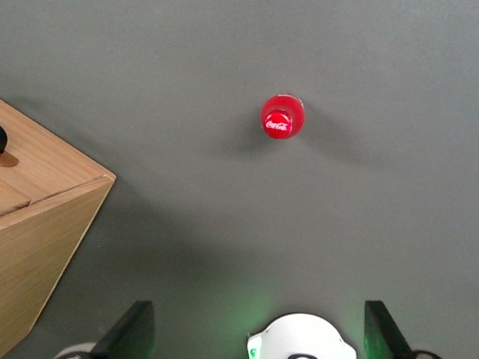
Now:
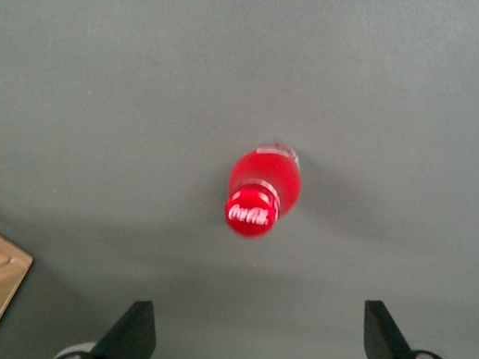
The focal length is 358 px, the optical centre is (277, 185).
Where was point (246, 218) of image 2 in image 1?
[276, 127]
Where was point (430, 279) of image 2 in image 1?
[393, 192]
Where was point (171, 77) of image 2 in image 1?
[215, 46]
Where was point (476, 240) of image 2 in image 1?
[425, 164]
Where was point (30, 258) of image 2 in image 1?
[114, 175]
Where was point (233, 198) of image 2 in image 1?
[267, 118]
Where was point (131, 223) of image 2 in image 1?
[185, 150]
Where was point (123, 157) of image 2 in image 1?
[180, 103]
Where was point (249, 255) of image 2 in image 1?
[268, 174]
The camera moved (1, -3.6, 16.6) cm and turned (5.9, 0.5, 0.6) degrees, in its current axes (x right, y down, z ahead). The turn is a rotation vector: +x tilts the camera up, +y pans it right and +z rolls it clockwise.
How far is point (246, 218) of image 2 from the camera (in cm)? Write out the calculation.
Match in image 1: (276, 127)
Lens distortion: small
Corrected for the turn = (276, 127) rotated by (-5.9, -0.5, -0.6) degrees = (272, 164)
Shift in y = 164 - 218 = -54 px
Pixels from centre = 164 - 185 = -21 px
Depth = (focal length * move down - pixels from centre * move ahead) / shift = (358 * (-3.6) - (-21) * 16.6) / (-54) = (-1288.8 - (-348.6)) / (-54) = -940.2 / (-54) = 17.4 cm
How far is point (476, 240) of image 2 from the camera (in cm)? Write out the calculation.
Match in image 1: (425, 164)
Lens distortion: small
Corrected for the turn = (425, 164) rotated by (-5.9, -0.5, -0.6) degrees = (421, 199)
Shift in x = 421 - 476 = -55 px
Pixels from centre = 421 - 277 = 144 px
Depth = (focal length * move right - pixels from centre * move ahead) / shift = (358 * 1 - 144 * 16.6) / (-55) = (358 - 2390.4) / (-55) = -2032.4 / (-55) = 37.0 cm
